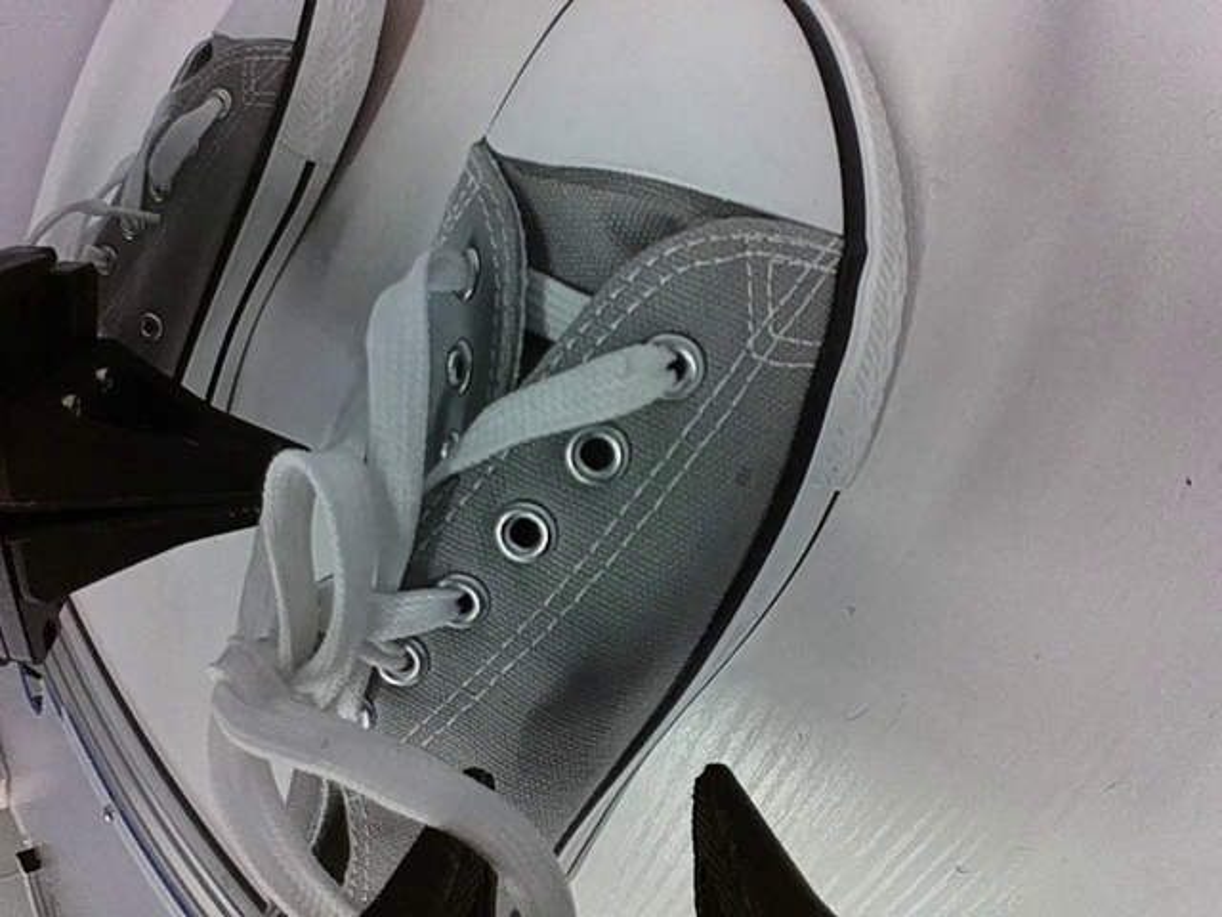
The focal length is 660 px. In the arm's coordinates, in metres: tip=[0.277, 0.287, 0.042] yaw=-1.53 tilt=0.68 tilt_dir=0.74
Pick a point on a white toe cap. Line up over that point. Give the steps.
White toe cap: pixel (694, 94)
Where the gripper would land: (677, 731)
Gap right in the picture ≈ 0.015 m
Gap up in the picture ≈ 0.106 m
Picture right, in the arm's axes = (cos(yaw), sin(yaw)) = (cos(-1.53), sin(-1.53)) = (0.041, -0.999)
Picture up, in the arm's axes = (-sin(yaw), cos(yaw)) = (0.999, 0.041)
Move = gap right × picture right + gap up × picture up = 0.015 × (0.041, -0.999) + 0.106 × (0.999, 0.041) = (0.107, -0.011) m
Goal = tip + move = (0.277, 0.287) + (0.107, -0.011) = (0.384, 0.276) m
Length of the move = √(0.107² + (-0.011)²) = 0.108 m
Already lined up (within 0.02 m)? 0.108 ≥ 0.02, so no
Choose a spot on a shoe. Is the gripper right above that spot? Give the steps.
Shoe: pixel (634, 358)
Where the gripper would land: (677, 731)
Gap right in the picture ≈ 0.006 m (measured in the arm's xy plane; from this camera angle, the point appears left of the landing spot)
Gap up in the picture ≈ 0.065 m
Picture right, in the arm's axes = (cos(yaw), sin(yaw)) = (cos(-1.53), sin(-1.53)) = (0.041, -0.999)
Picture up, in the arm's axes = (-sin(yaw), cos(yaw)) = (0.999, 0.041)
Move = gap right × picture right + gap up × picture up = 0.006 × (0.041, -0.999) + 0.065 × (0.999, 0.041) = (0.065, -0.003) m
Goal = tip + move = (0.277, 0.287) + (0.065, -0.003) = (0.342, 0.284) m
Length of the move = √(0.065² + (-0.003)²) = 0.065 m
Lined up (within 0.02 m)? 0.065 ≥ 0.02, so no
